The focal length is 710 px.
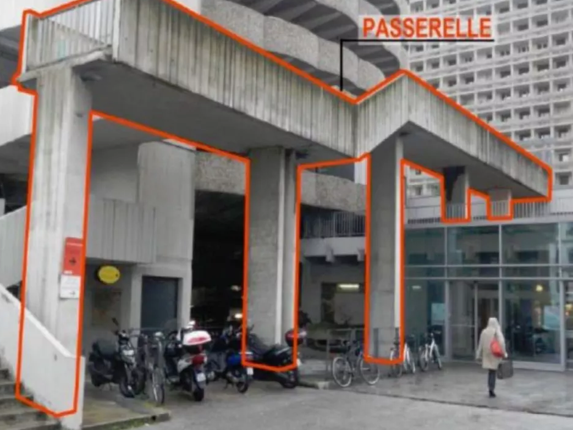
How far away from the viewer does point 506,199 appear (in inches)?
943

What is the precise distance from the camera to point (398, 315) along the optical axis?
653 inches

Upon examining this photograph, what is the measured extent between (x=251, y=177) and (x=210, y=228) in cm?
1200

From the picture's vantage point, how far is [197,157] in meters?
19.3

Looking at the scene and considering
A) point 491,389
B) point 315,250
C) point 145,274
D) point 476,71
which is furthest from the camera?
point 476,71

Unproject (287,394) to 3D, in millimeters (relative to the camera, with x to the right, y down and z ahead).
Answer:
(16, 3270, 12897)

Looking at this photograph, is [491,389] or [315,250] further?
[315,250]

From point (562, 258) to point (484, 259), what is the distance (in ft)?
7.09

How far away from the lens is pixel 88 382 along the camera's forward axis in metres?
12.8

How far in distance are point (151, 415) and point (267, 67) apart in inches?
246

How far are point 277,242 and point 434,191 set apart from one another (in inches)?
2578

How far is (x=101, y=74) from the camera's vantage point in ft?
32.8

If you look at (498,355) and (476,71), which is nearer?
(498,355)

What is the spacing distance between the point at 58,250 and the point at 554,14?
7300 cm

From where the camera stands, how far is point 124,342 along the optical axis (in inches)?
441

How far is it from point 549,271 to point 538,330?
5.41ft

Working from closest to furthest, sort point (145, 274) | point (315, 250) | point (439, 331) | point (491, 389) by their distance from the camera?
point (491, 389) < point (145, 274) < point (439, 331) < point (315, 250)

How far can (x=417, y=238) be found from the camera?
71.5 feet

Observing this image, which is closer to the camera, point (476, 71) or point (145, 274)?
point (145, 274)

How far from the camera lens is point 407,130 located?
1703 cm

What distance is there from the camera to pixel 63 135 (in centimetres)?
960

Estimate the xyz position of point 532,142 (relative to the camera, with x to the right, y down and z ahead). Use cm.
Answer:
(2139, -630, 6236)

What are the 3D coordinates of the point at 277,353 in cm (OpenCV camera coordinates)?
(-17, 260, 1333)
